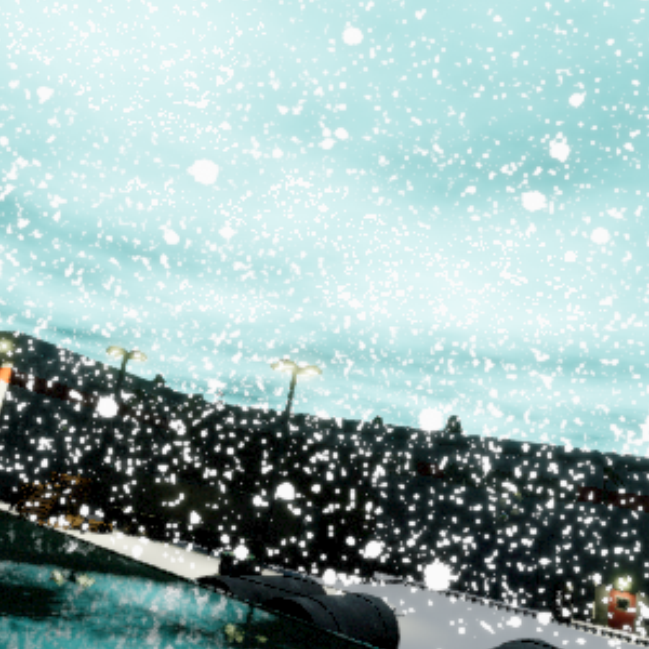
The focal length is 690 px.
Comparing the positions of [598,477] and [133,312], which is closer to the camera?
[133,312]

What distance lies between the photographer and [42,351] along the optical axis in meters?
45.5

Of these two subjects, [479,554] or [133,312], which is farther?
[479,554]

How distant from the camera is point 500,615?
4225cm

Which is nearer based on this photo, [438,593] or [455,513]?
[438,593]

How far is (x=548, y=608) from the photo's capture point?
4748 cm

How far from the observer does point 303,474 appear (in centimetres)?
4778

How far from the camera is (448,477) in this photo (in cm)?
5265

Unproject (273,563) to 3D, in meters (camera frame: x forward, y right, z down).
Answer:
(43.33, -3.39, 14.96)

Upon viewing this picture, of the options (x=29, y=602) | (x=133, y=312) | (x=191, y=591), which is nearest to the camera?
(x=29, y=602)

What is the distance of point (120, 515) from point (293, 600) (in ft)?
123

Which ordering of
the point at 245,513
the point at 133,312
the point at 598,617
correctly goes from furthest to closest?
the point at 598,617
the point at 245,513
the point at 133,312

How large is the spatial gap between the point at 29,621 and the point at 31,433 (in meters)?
48.1

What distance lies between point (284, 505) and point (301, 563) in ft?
16.0

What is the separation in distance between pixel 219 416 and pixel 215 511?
20.6 m

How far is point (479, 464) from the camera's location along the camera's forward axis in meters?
47.7

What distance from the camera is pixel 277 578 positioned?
8296mm

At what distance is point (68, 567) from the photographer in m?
2.80

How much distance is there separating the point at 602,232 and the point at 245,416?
182 ft

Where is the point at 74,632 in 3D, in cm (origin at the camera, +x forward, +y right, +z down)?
(180, -68, 83)

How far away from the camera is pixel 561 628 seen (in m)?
42.3

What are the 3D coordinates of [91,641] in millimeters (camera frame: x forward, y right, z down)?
(1754, -611, 826)

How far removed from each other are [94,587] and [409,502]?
52.5 meters
